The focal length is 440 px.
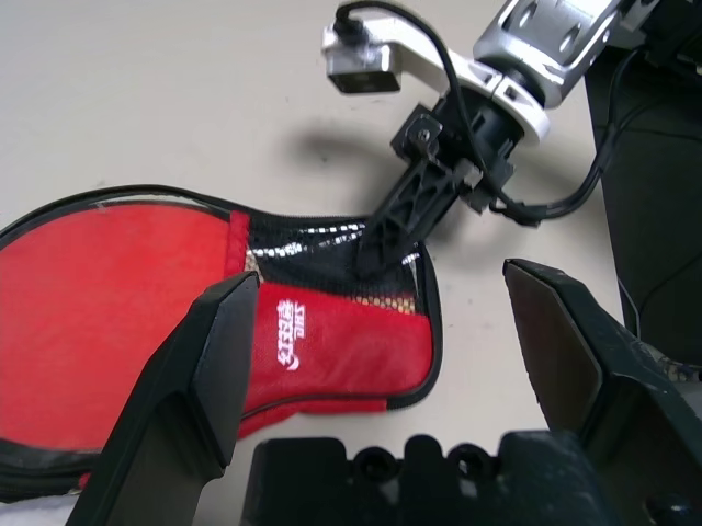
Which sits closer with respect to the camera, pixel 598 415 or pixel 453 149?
pixel 598 415

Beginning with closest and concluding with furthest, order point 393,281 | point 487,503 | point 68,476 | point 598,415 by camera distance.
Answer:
1. point 487,503
2. point 598,415
3. point 68,476
4. point 393,281

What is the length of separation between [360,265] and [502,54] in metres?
0.15

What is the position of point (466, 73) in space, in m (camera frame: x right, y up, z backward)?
(0.068, 0.113, -0.254)

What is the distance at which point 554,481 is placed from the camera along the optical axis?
0.06m

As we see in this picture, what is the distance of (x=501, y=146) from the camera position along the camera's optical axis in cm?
26.1

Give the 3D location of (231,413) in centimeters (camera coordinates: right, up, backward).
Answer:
(-2.7, -3.3, -9.7)

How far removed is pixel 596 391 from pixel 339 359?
17.3 centimetres

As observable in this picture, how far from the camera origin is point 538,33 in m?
0.25

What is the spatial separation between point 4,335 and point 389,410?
20.3 centimetres

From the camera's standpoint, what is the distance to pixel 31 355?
0.22 m

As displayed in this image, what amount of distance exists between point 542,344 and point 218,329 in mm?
74

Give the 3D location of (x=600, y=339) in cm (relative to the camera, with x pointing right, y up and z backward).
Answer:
(4.7, -1.4, -8.1)

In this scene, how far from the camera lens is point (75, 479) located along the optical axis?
191mm

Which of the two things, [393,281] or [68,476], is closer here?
[68,476]

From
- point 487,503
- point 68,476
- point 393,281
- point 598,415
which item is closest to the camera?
point 487,503

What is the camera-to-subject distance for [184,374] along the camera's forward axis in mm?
78

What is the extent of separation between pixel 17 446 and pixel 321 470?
206 mm

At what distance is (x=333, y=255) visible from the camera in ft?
0.92

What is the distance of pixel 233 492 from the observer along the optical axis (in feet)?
0.66

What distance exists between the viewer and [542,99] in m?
0.26

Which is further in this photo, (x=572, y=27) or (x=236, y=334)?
(x=572, y=27)

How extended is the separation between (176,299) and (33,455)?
0.314 feet
